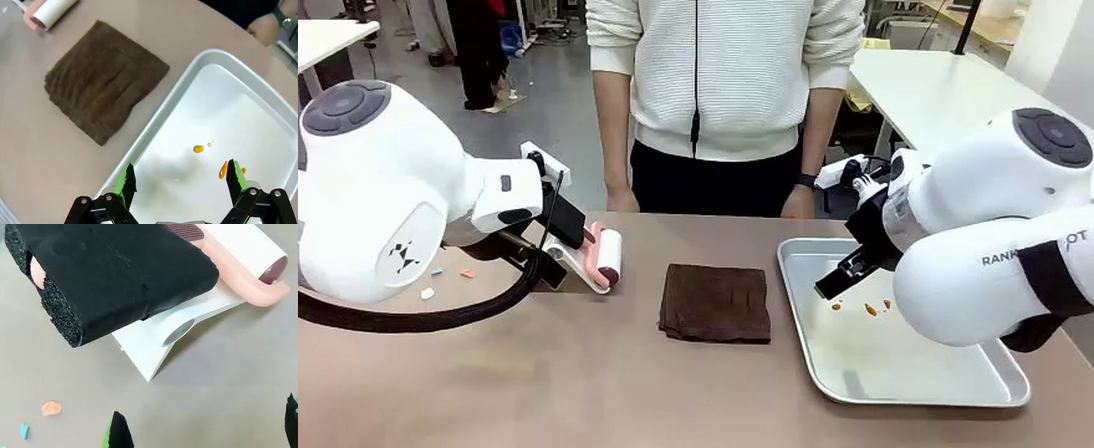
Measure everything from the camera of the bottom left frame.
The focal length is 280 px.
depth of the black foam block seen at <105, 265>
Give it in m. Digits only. 0.118
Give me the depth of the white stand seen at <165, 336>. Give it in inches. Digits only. 6.1
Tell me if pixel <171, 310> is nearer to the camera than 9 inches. Yes.
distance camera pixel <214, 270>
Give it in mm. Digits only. 148
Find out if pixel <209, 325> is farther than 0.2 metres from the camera Yes.
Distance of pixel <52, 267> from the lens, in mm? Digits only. 108
